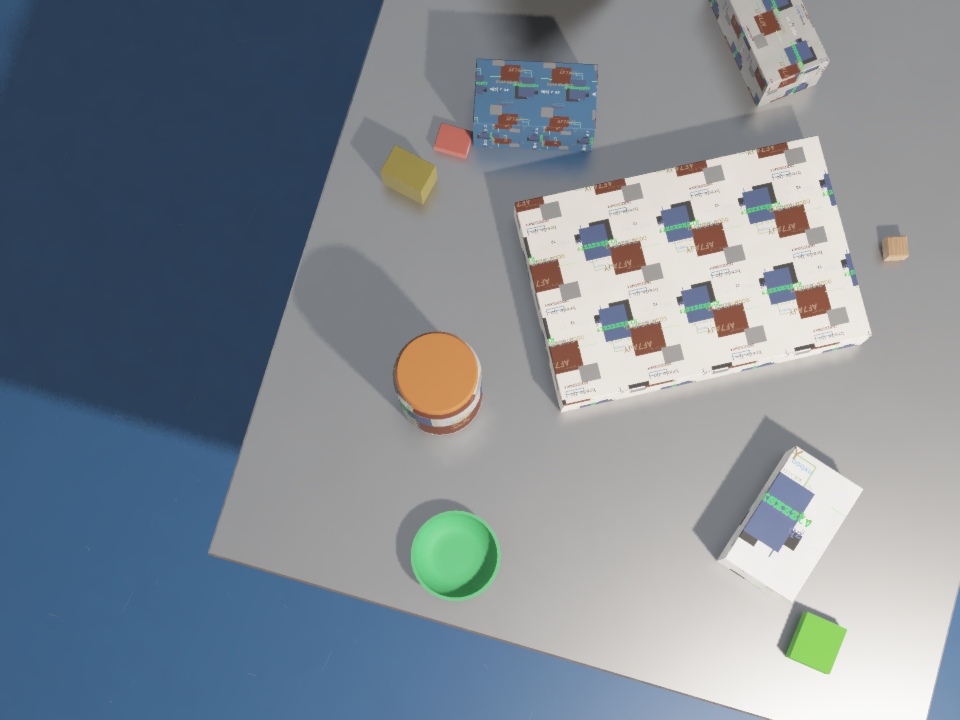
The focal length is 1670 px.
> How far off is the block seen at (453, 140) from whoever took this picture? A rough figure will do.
6 feet
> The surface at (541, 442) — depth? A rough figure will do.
6 feet
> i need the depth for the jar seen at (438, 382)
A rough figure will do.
5 feet
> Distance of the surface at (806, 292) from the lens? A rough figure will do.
5 feet
